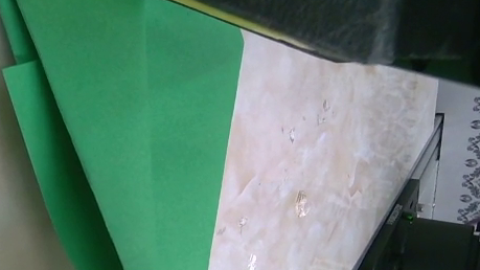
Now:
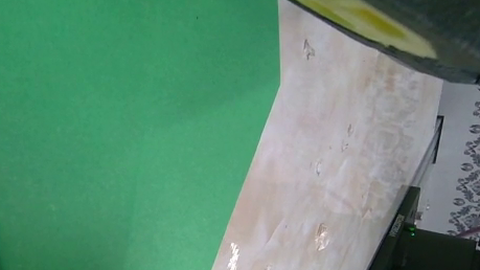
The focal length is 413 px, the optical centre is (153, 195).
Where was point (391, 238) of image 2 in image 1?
[389, 225]
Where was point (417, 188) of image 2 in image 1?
[417, 180]
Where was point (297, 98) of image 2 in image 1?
[261, 64]
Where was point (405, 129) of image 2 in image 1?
[394, 116]
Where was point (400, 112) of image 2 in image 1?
[386, 99]
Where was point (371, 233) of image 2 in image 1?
[364, 216]
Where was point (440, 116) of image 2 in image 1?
[440, 113]
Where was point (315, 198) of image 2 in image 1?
[291, 163]
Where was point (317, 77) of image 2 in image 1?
[282, 48]
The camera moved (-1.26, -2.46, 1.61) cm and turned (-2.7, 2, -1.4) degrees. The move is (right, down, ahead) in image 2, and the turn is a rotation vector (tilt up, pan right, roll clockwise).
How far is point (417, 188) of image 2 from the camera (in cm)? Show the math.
Same point in image 1: (417, 180)
Lens distortion: small
Corrected for the turn = (417, 180) rotated by (2.7, -2, 1.4) degrees = (398, 167)
Disparity in y = 167 - 188 = -21 px
Pixels from centre = 167 - 195 = -28 px
Depth = (focal length * move down - pixels from centre * move ahead) / disparity = (413 * (-2.46) - (-28) * 1.61) / (-21) = (-1015.98 - (-45.08)) / (-21) = -970.9 / (-21) = 46.2 cm
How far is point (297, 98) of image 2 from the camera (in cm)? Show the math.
Same point in image 1: (261, 64)
Lens distortion: small
Corrected for the turn = (261, 64) rotated by (2.7, -2, 1.4) degrees = (251, 46)
Disparity in y = 46 - 98 = -52 px
Pixels from centre = 46 - 195 = -149 px
Depth = (focal length * move down - pixels from centre * move ahead) / disparity = (413 * (-2.46) - (-149) * 1.61) / (-52) = (-1015.98 - (-239.89)) / (-52) = -776.09 / (-52) = 14.9 cm
